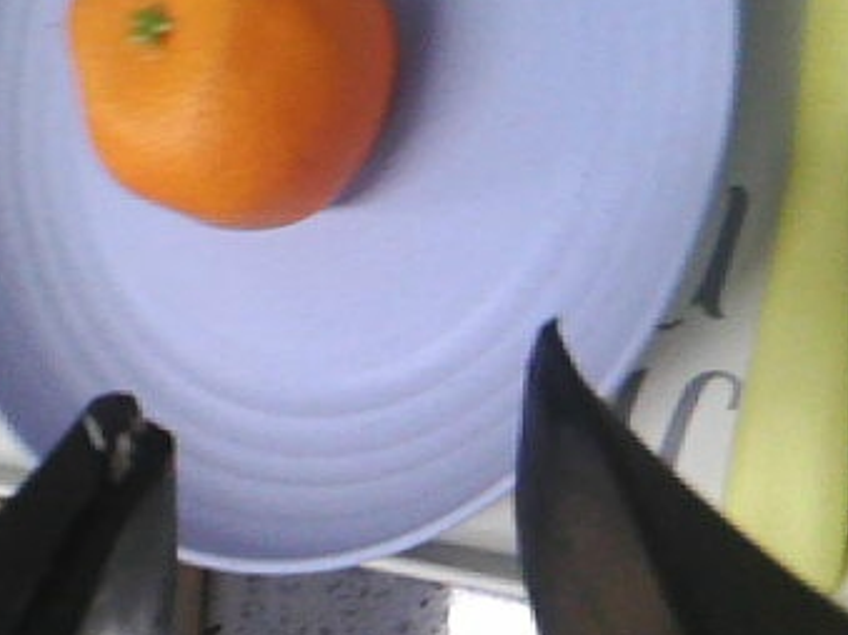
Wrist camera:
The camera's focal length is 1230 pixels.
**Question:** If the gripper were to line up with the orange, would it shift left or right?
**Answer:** left

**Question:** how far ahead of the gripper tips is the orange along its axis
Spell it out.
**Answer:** thirteen centimetres

